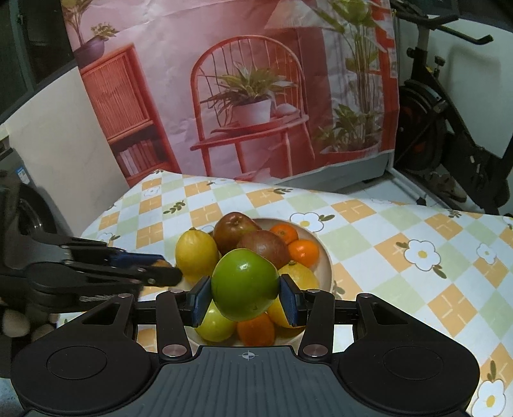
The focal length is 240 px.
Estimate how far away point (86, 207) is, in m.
1.147
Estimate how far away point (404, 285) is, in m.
0.235
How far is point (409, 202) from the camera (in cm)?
102.4
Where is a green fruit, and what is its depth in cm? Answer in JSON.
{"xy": [244, 280], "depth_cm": 12.4}
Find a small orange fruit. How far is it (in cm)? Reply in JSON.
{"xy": [255, 332], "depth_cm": 20.8}
